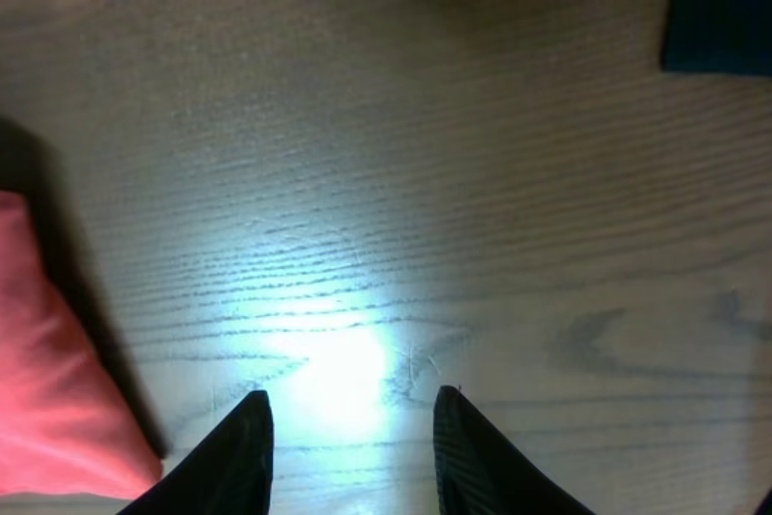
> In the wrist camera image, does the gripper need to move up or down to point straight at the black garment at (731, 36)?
up
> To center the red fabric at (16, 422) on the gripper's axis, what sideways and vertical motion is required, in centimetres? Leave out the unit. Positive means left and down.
(+15.9, +9.2)
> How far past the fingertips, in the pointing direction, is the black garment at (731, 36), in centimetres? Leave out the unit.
13.4
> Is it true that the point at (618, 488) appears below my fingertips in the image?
yes
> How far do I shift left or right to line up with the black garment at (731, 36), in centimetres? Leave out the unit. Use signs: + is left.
-15.2
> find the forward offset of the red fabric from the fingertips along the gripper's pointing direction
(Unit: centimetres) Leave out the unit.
9.3
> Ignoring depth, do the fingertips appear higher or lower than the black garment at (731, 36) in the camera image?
lower
